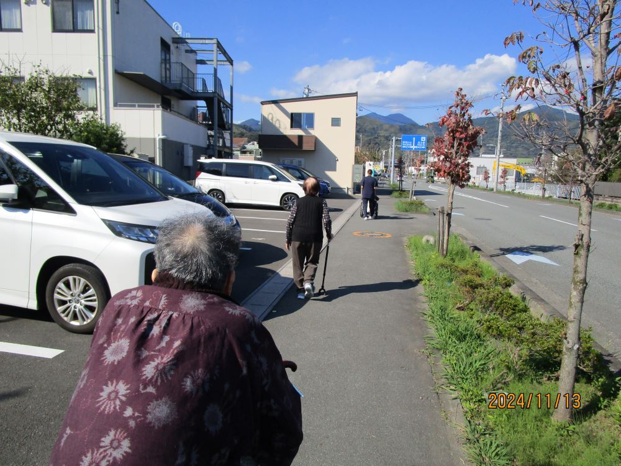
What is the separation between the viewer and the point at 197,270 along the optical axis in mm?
1620

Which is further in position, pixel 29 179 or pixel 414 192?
pixel 414 192

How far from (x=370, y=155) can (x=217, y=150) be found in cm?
5073

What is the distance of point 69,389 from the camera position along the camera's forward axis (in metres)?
3.62

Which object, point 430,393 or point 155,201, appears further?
point 155,201

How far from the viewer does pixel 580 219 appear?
315 cm

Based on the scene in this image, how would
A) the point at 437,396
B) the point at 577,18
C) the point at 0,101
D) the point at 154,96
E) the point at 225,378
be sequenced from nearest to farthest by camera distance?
the point at 225,378 < the point at 577,18 < the point at 437,396 < the point at 0,101 < the point at 154,96

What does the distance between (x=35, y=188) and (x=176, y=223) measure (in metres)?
3.83

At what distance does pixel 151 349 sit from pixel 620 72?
3.16 meters

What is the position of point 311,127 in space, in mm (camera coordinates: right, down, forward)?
(68, -7679, 32781)

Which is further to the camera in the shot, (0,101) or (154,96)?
(154,96)

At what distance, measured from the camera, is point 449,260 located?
7.97 m

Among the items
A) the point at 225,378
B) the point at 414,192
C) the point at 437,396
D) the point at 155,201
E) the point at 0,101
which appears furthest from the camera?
the point at 414,192

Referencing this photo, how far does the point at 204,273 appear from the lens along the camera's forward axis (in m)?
1.62

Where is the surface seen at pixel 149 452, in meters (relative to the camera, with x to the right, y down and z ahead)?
(-0.48, 0.65, 1.33)

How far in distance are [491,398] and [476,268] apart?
12.8 ft

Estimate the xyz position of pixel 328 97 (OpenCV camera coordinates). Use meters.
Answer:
(1.31, -9.67, 32.03)

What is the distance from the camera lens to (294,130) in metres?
32.9

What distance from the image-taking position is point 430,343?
4.73 m

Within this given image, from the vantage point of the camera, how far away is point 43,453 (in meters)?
2.86

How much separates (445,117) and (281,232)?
5.05 meters

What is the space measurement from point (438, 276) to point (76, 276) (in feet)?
16.4

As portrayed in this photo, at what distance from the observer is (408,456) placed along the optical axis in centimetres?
296
